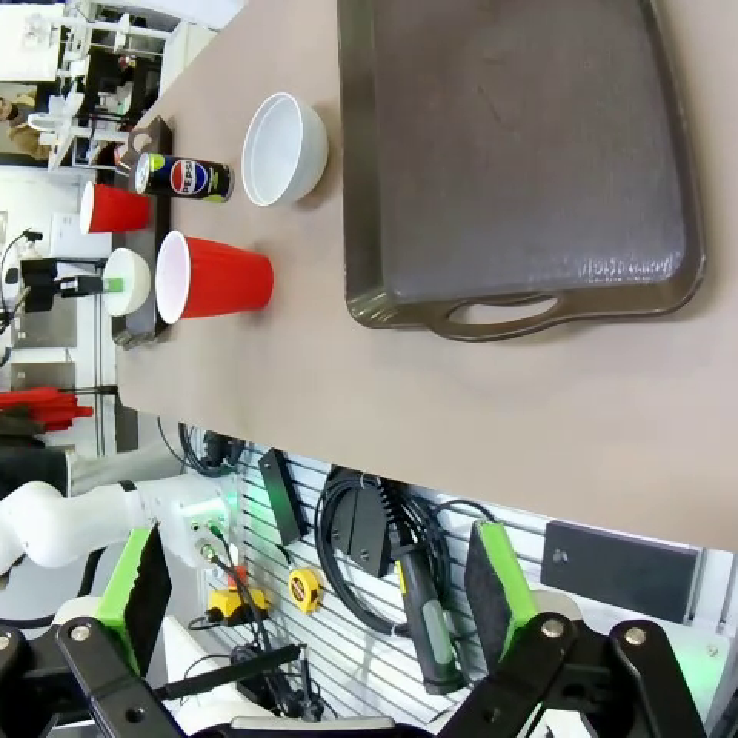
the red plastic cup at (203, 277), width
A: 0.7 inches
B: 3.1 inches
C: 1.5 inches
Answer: B
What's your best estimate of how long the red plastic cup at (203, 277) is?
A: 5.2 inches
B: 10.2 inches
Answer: A
